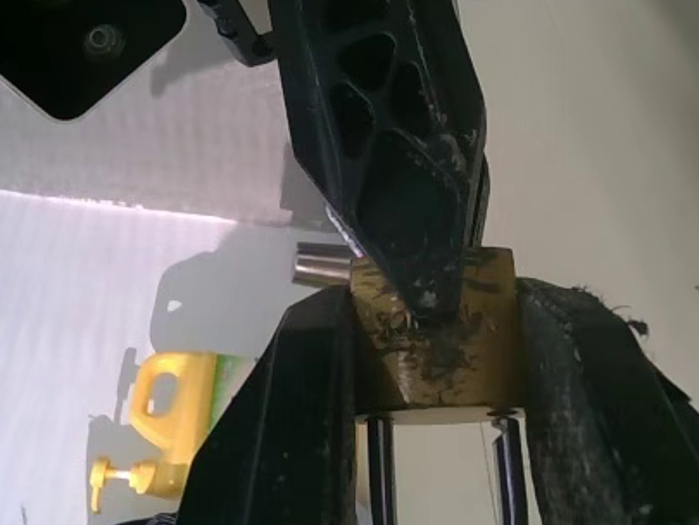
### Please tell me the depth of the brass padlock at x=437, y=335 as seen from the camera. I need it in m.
0.089 meters

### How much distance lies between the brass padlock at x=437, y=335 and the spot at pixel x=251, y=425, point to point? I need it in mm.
29 millimeters

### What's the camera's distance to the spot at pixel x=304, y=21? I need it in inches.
3.7 inches

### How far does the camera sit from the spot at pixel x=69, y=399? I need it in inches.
25.4 inches

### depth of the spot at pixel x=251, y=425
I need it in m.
0.070 meters

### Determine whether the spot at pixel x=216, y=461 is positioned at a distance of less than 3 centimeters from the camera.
No

